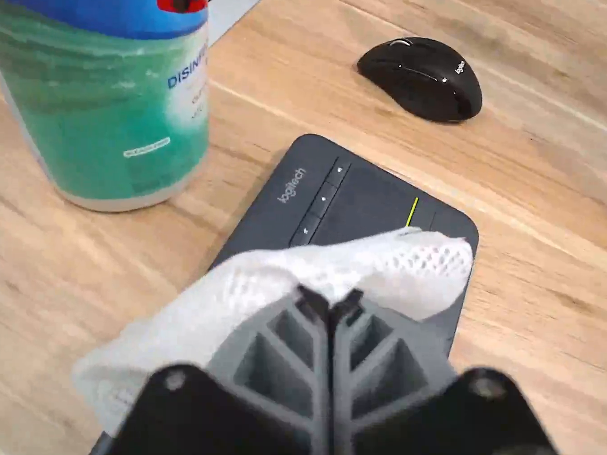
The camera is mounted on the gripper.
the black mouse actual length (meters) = 0.094
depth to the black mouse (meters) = 0.335
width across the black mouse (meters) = 0.063
